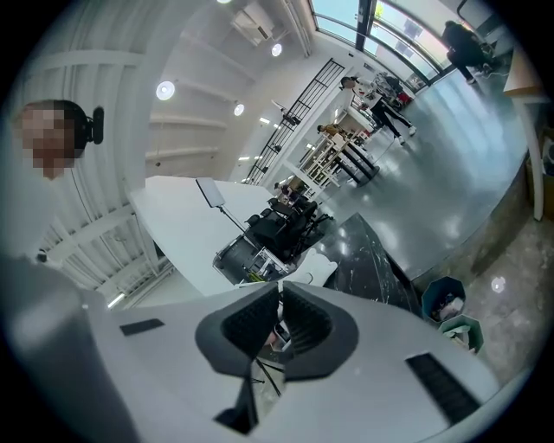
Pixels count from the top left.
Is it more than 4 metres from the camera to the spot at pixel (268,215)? no
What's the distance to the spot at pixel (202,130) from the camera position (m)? 5.00
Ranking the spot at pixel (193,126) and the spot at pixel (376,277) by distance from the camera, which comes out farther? spot at pixel (193,126)
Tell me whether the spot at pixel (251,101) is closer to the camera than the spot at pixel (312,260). no
